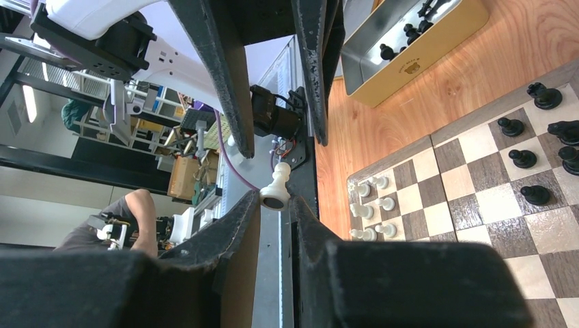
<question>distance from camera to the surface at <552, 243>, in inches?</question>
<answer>8.7</answer>
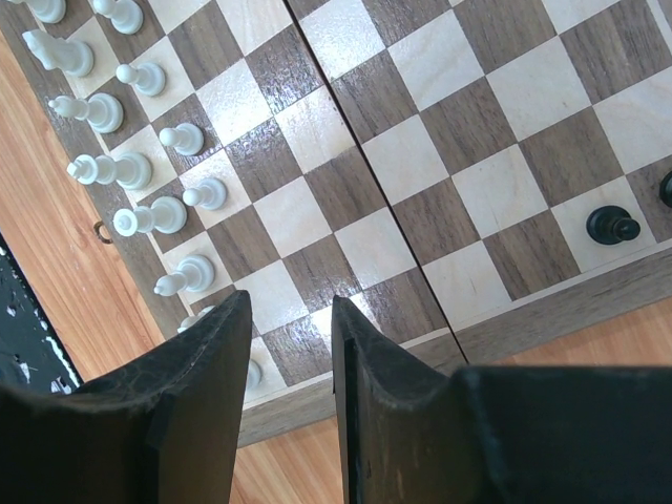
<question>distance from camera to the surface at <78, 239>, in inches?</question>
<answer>10.8</answer>
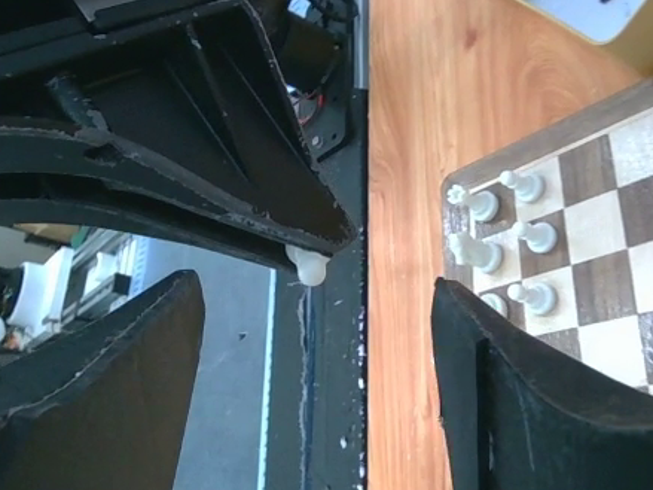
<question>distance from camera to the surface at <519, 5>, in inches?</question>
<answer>16.6</answer>
